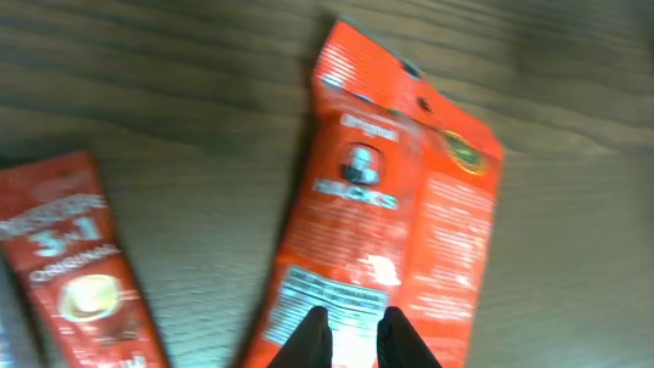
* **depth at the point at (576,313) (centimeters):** 25.2
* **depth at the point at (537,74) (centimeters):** 24.8
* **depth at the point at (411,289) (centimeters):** 16.7
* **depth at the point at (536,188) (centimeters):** 24.2
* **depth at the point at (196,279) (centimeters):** 16.4
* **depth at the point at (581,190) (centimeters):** 25.9
